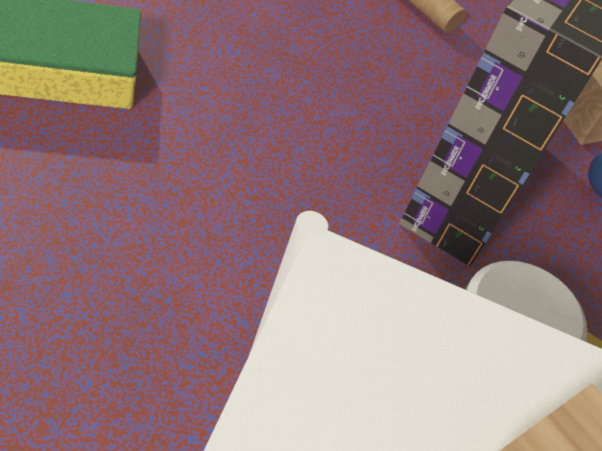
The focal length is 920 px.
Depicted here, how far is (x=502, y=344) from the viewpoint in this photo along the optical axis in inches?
12.49

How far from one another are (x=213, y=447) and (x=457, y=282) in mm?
389

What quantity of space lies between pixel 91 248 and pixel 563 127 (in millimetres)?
398

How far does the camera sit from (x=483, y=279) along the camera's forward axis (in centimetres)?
48.4

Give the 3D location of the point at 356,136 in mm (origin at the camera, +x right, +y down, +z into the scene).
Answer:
(42, -67, 701)

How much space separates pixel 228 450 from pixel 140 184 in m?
0.379

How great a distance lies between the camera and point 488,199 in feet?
1.964

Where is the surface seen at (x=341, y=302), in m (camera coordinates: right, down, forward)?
(0.014, 0.026, 0.313)

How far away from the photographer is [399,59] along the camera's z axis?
2.513ft

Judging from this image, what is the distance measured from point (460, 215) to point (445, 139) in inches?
2.40

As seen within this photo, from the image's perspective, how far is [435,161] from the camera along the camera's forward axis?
60.2 centimetres

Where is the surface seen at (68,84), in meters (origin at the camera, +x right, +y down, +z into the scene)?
(-0.162, -0.098, 0.644)

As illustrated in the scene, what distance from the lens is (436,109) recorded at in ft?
2.421

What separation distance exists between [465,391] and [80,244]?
0.349m

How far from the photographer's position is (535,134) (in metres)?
0.548

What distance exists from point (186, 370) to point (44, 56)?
0.794 feet

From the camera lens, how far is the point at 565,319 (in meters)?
0.480

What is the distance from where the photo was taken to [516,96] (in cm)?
53.8
